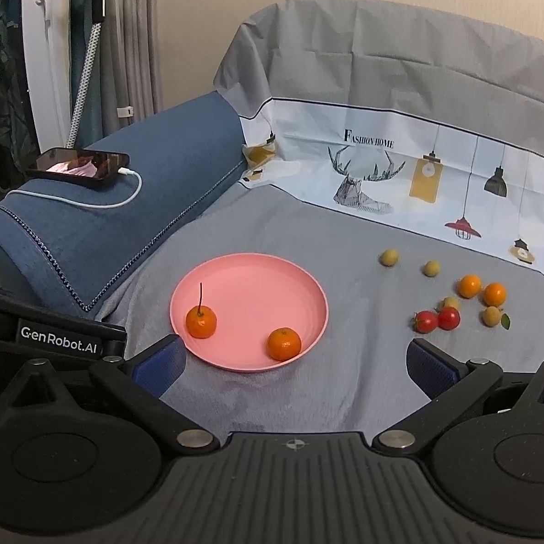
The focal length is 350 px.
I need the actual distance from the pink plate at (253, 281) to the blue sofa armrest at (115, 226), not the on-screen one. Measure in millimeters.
207mm
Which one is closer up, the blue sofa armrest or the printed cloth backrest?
the blue sofa armrest
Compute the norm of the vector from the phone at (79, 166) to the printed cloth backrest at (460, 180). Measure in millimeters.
747mm
